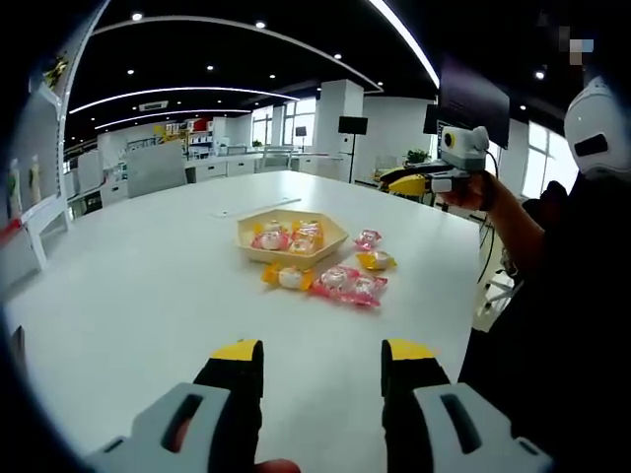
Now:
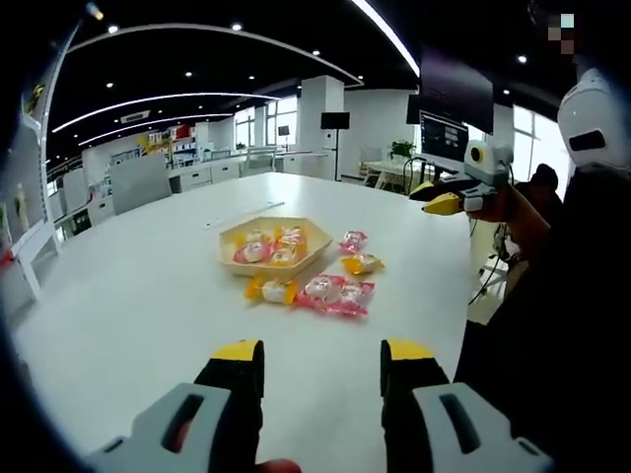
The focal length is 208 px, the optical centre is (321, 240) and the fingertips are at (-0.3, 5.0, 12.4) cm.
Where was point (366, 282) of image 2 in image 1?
[379, 277]
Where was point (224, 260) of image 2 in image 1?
[242, 245]
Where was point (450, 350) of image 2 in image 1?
[456, 348]
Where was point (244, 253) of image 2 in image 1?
[262, 241]
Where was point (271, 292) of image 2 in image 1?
[288, 277]
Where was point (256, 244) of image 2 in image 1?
[275, 233]
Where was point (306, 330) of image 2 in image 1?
[318, 319]
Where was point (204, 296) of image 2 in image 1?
[219, 278]
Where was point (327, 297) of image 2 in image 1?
[342, 287]
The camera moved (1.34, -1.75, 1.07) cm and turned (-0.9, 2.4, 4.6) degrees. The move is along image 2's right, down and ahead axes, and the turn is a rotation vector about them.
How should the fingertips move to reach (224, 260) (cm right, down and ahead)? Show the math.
In image 1: (242, 245)
Lens distortion: too large to triangulate
Depth by eye ≈ 29.8 cm
Right of the camera ≈ -15.2 cm
Down from the camera ≈ 3.2 cm
From the fingertips = (right, down, depth) - fingertips = (-15.2, 3.2, 29.8) - (-0.3, 5.0, 12.4) = (-14.9, -1.8, 17.4) cm
Between the fingers? no
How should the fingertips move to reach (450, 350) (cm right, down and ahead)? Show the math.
In image 1: (456, 348)
Lens distortion: too large to triangulate
Depth by eye ≈ 18.5 cm
Right of the camera ≈ 15.1 cm
Down from the camera ≈ 13.0 cm
From the fingertips = (right, down, depth) - fingertips = (15.1, 13.0, 18.5) - (-0.3, 5.0, 12.4) = (15.4, 8.0, 6.1) cm
Between the fingers? no
